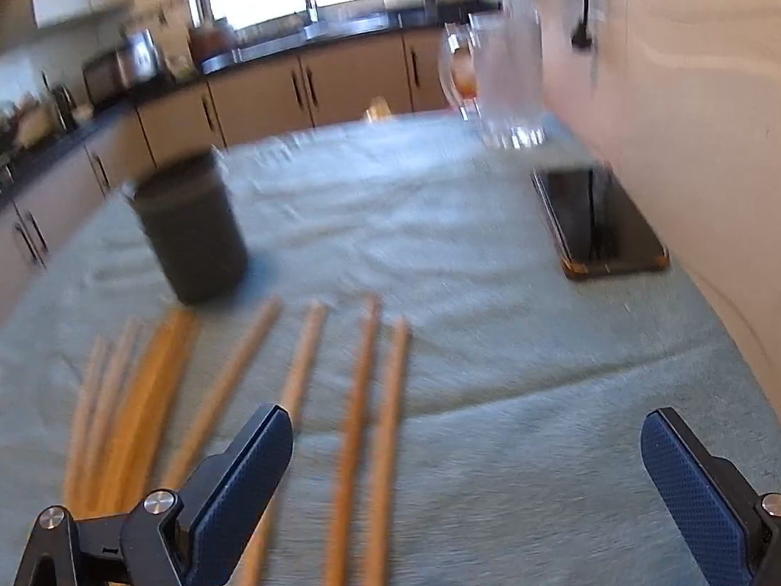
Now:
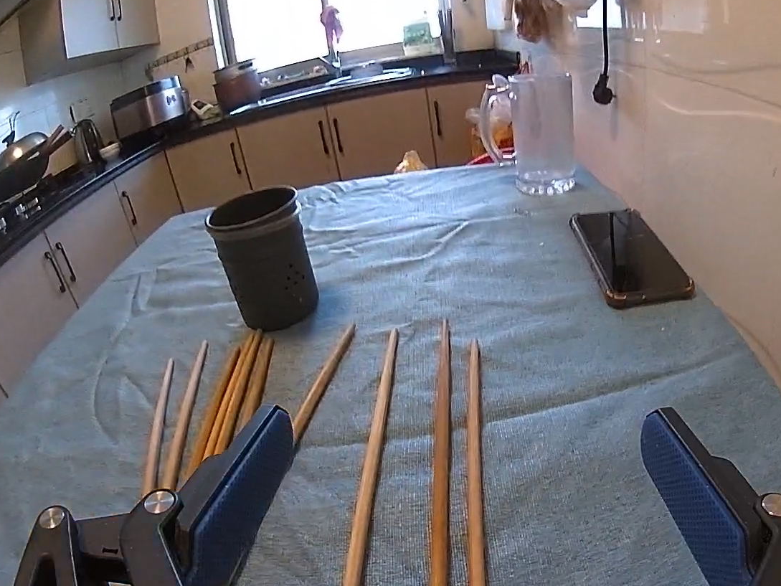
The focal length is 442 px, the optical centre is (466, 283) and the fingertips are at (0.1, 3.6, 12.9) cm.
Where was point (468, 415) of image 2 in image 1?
[386, 409]
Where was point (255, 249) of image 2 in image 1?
[178, 221]
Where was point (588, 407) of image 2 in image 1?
[527, 405]
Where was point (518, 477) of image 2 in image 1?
[433, 491]
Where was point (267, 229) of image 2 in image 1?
[190, 198]
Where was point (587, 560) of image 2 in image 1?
out of view
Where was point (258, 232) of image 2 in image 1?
[181, 203]
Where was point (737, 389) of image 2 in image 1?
[710, 390]
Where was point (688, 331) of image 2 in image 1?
[657, 313]
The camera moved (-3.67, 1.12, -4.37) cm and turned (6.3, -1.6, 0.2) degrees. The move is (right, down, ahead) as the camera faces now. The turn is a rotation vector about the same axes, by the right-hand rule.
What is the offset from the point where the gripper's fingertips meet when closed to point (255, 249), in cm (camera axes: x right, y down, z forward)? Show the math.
Same point in image 1: (178, 221)
Lens distortion: too large to triangulate
Depth ≈ 30.8 cm
Right of the camera ≈ -16.0 cm
Down from the camera ≈ -2.6 cm
From the fingertips = (right, down, depth) − fingertips = (-16.0, -2.6, 30.8) − (0.1, 3.6, 12.9) = (-16.1, -6.2, 17.9) cm
If I closed now, would that point be between the fingertips? no
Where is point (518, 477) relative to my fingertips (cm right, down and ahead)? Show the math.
Same point in image 1: (433, 491)
Lens distortion: large, but it has little effect on this depth
With the camera's turn undone = (433, 491) rotated by (-6.3, 1.6, -0.2) degrees = (445, 554)
Shift in y = 554 − 477 = 77 px
Pixels from centre = 554 − 283 = 271 px
Depth = (focal length × move down − pixels from centre × move ahead) / shift = (442 × 1.12 − 271 × (-4.37)) / 77 = (495.04 − (-1184.27)) / 77 = 1679.31 / 77 = 21.8 cm
Right of the camera ≈ 2.8 cm
Down from the camera ≈ 10.3 cm
From the fingertips = (right, down, depth) − fingertips = (2.8, 10.3, 21.8) − (0.1, 3.6, 12.9) = (2.7, 6.7, 8.9) cm
If I closed now, would that point be between the fingertips? no
